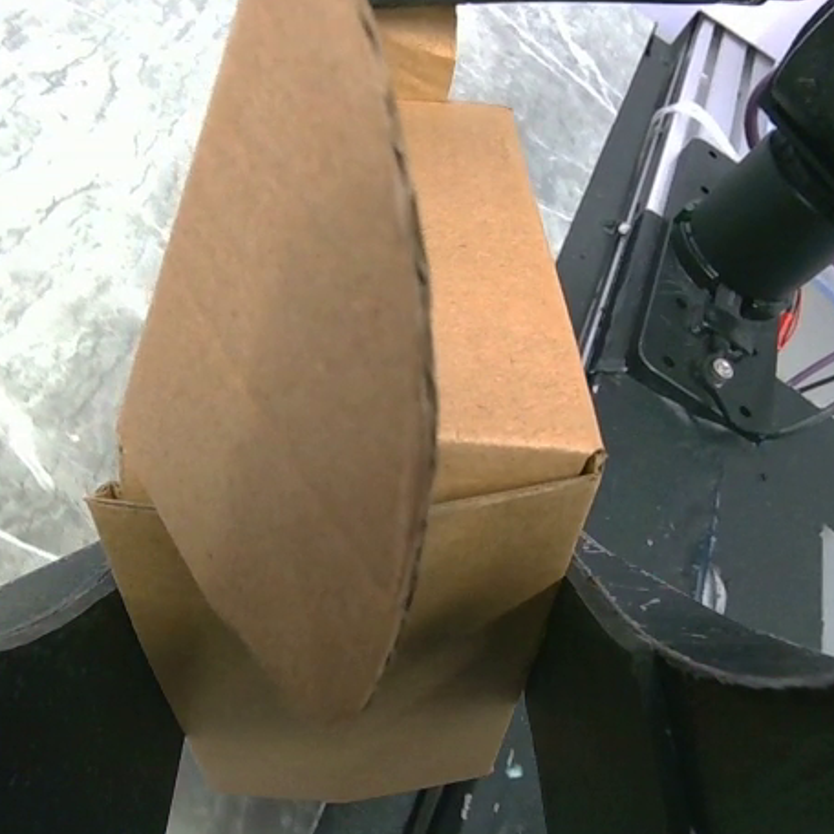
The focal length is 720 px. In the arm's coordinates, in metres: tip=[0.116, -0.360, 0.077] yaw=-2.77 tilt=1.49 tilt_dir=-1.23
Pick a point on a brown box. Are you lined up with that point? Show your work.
Brown box: at (300, 368)
Where the gripper would land if lowered straight down: (366, 504)
Error right in the picture ≈ -0.032 m
Error up in the picture ≈ -0.027 m, after correcting for the viewing angle (in raw pixels, the point is above the landing spot)
Picture right, in the arm's axes = (cos(yaw), sin(yaw)) = (cos(-2.77), sin(-2.77)) = (-0.932, -0.363)
Picture up, in the arm's axes = (-sin(yaw), cos(yaw)) = (0.363, -0.932)
Move = error right × picture right + error up × picture up = -0.032 × (-0.932, -0.363) + (-0.027) × (0.363, -0.932) = (0.020, 0.037) m
Goal = tip + move = (0.116, -0.360) + (0.020, 0.037) = (0.136, -0.323) m
Distance to move = √(0.020² + 0.037²) = 0.042 m
Lined up (within 0.02 m)? 0.042 ≥ 0.02, so no
